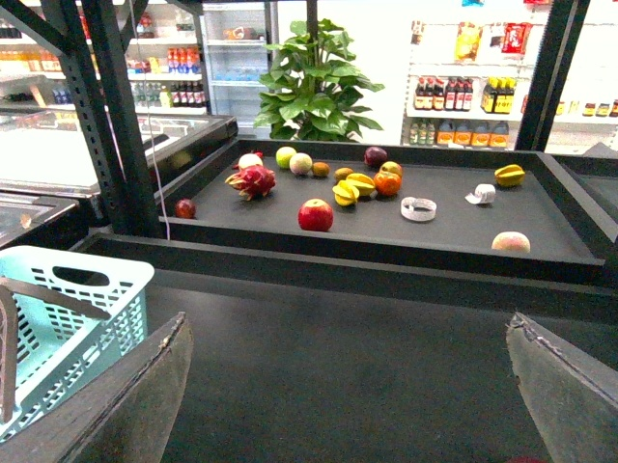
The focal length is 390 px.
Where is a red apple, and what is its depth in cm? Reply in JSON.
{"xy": [316, 215], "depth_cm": 101.1}
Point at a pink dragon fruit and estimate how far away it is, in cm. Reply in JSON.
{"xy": [253, 179], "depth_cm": 118.3}
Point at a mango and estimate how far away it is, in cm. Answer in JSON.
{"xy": [509, 174], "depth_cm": 125.1}
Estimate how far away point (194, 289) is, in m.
0.815
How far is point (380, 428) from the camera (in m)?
0.540
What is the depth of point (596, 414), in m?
0.072
